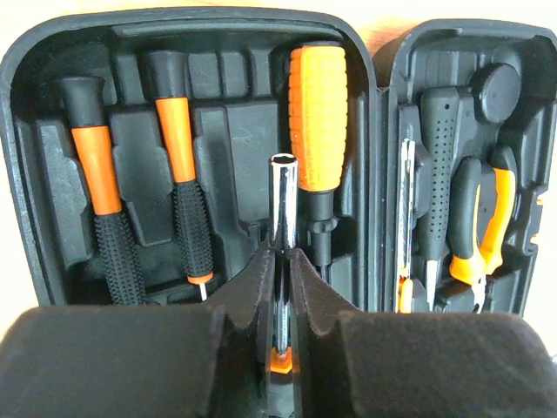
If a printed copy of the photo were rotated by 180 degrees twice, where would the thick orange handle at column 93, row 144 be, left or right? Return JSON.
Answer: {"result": "left"}
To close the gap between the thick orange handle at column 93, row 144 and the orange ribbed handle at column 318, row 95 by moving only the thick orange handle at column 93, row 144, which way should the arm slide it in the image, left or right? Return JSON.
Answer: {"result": "right"}
